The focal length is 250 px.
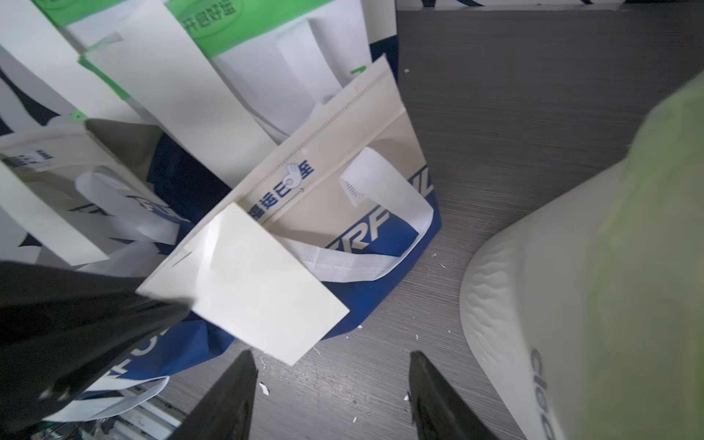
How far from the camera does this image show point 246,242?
0.151 metres

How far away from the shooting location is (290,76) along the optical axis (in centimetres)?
18.7

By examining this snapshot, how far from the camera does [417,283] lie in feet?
1.144

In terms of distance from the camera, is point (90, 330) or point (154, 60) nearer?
point (90, 330)

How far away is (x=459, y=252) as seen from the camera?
1.122 feet

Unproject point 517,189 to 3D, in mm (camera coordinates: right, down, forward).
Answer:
(246, -42, 338)

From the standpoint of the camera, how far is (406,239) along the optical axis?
0.218 metres

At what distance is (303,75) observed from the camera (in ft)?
0.557

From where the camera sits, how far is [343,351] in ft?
1.176

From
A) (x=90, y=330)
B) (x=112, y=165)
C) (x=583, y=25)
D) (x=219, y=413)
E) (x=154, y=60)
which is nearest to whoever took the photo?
(x=219, y=413)

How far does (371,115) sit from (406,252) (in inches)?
5.00

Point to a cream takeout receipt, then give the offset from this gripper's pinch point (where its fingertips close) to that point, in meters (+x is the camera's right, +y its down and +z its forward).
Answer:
[244, 282], offset (-0.063, -0.013, 0.069)

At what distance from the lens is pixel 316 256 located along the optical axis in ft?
0.570

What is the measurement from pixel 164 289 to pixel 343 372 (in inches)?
11.19

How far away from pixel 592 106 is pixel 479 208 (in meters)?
0.195

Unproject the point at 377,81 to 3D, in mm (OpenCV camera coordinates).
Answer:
(22, -73, 138)

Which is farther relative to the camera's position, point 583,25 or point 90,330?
point 583,25

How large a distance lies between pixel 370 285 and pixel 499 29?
0.429 meters
